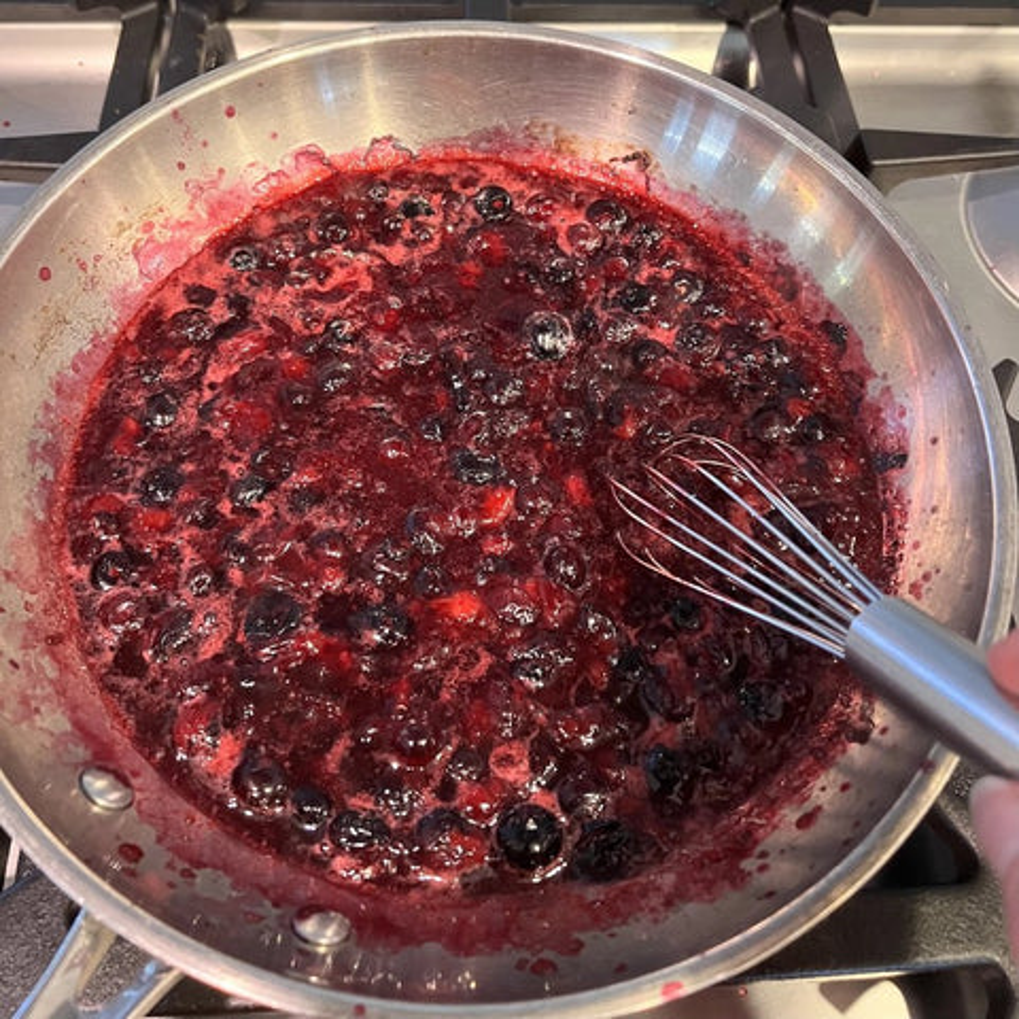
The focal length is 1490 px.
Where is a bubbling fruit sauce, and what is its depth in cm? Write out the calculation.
Pixel: (457, 531)
Edge pixels: (68, 487), (884, 576)
Size in the image = √((884 − 68)² + (576 − 487)²) = 821 px
Real size ≈ 22.3 cm
Distance = focal length × real size ÷ size in the image = 1490 × 22.3 ÷ 821 = 40.5 cm
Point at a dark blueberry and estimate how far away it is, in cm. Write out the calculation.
Pixel: (606, 852)
Edge pixels: (570, 867), (640, 837)
Size in the image = √((640 − 570)² + (867 − 837)²) = 76 px
Real size ≈ 1.9 cm
Distance = focal length × real size ÷ size in the image = 1490 × 1.9 ÷ 76 = 37.2 cm
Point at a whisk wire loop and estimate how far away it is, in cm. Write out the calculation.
Pixel: (750, 559)
Edge pixels: (646, 470), (852, 620)
Size in the image = √((852 − 646)² + (620 − 470)²) = 255 px
Real size ≈ 6.7 cm
Distance = focal length × real size ÷ size in the image = 1490 × 6.7 ÷ 255 = 39.1 cm
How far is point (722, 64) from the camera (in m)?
0.51
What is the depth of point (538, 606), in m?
0.40
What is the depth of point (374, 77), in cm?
45.5
